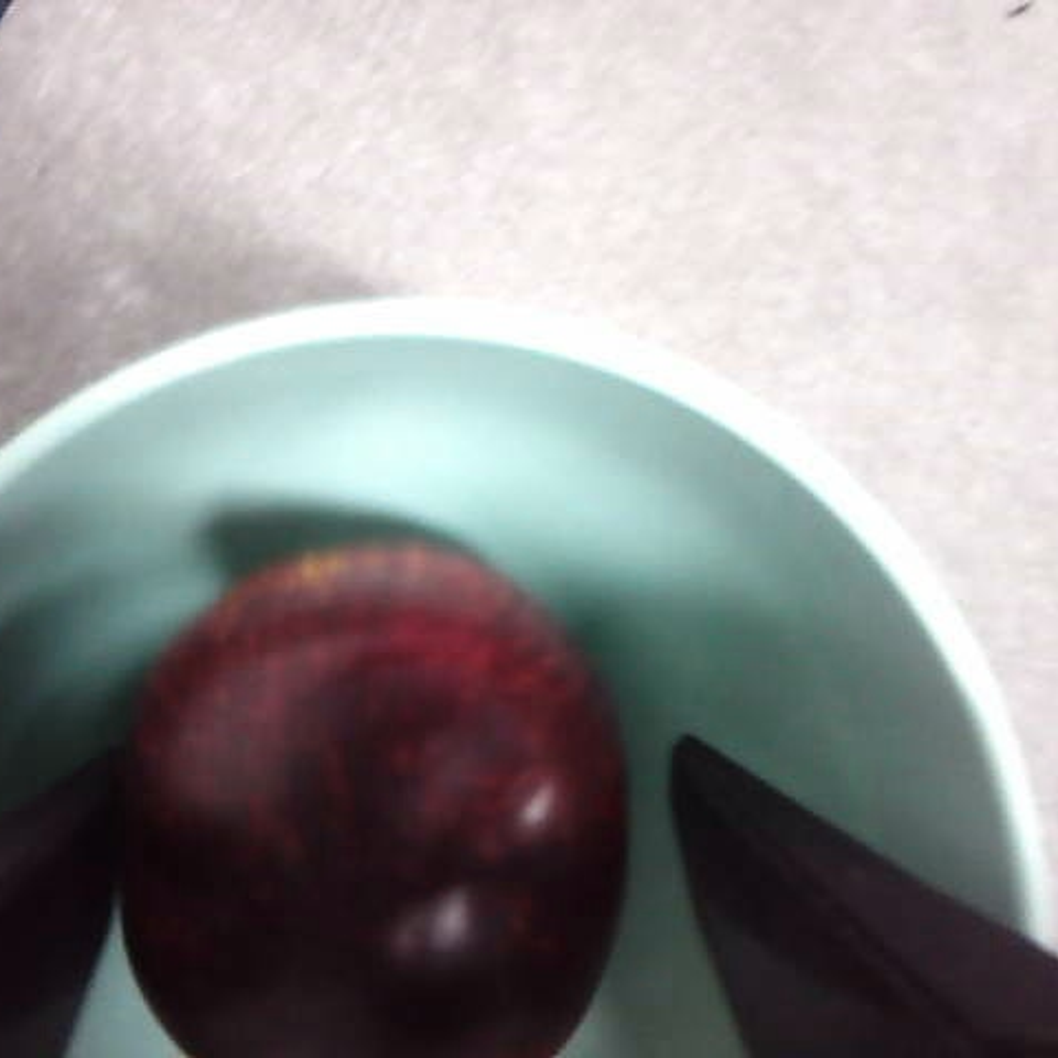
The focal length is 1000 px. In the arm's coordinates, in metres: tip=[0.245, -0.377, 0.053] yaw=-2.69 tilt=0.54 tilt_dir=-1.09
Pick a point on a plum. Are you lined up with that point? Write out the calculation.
Plum: pixel (373, 801)
Where the gripper would land: (415, 770)
Gap right in the image ≈ -0.003 m
Gap up in the image ≈ -0.001 m
Image right, in the arm's axes = (cos(yaw), sin(yaw)) = (cos(-2.69), sin(-2.69)) = (-0.900, -0.436)
Image up, in the arm's axes = (-sin(yaw), cos(yaw)) = (0.436, -0.900)
Move = gap right × image right + gap up × image up = -0.003 × (-0.900, -0.436) + (-0.001) × (0.436, -0.900) = (0.002, 0.002) m
Goal = tip + move = (0.245, -0.377) + (0.002, 0.002) = (0.247, -0.375) m
Distance to move = √(0.002² + 0.002²) = 0.003 m
Lined up (within 0.02 m)? 0.003 < 0.02, so yes
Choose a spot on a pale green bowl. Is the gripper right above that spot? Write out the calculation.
Pale green bowl: pixel (832, 574)
Where the gripper would land: (415, 770)
Gap right in the image ≈ 0.046 m
Gap up in the image ≈ 0.021 m
Image right, in the arm's axes = (cos(yaw), sin(yaw)) = (cos(-2.69), sin(-2.69)) = (-0.900, -0.436)
Image up, in the arm's axes = (-sin(yaw), cos(yaw)) = (0.436, -0.900)
Move = gap right × image right + gap up × image up = 0.046 × (-0.900, -0.436) + 0.021 × (0.436, -0.900) = (-0.032, -0.039) m
Goal = tip + move = (0.245, -0.377) + (-0.032, -0.039) = (0.213, -0.416) m
Distance to move = √((-0.032)² + (-0.039)²) = 0.050 m
Lined up (within 0.02 m)? 0.050 ≥ 0.02, so no
